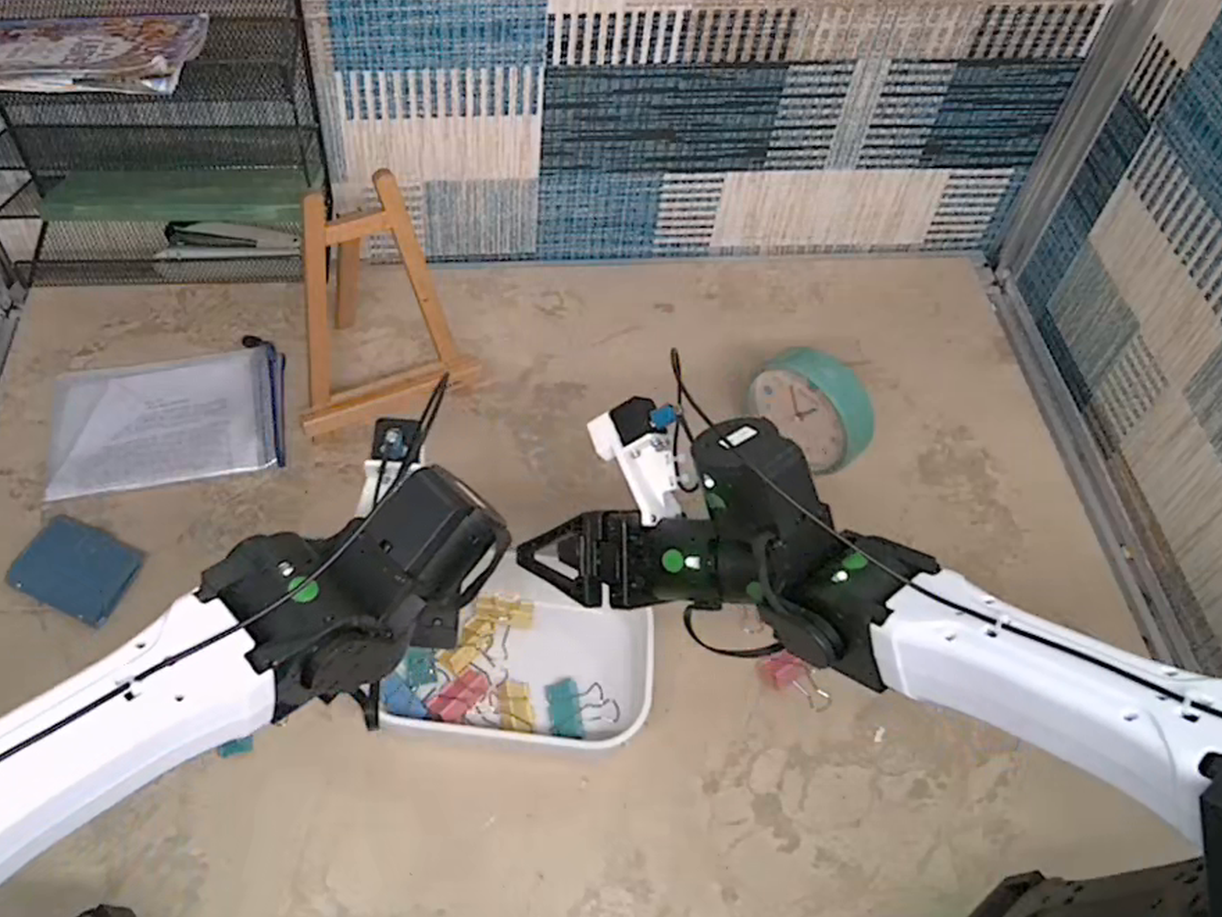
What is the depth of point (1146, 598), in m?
1.011
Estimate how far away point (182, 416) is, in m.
1.094
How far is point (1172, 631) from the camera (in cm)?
99.1
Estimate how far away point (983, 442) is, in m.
1.066
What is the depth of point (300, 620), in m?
0.514
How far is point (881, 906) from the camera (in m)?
0.806
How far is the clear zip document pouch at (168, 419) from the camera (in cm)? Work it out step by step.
Edges: (52, 438), (285, 400)
Physical size ≈ 24.3 cm
Apparent size = √((285 - 52)² + (438 - 400)²) = 236 px
Focal length ≈ 1050 px
Distance from the camera = focal length · physical size / apparent size = 1050 · 24.3 / 236 = 108.1 cm
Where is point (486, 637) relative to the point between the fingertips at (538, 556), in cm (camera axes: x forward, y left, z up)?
12.9, 3.7, -9.5
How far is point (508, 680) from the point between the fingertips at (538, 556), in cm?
16.6
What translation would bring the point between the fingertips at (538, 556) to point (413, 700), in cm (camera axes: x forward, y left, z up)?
8.0, 10.0, -13.6
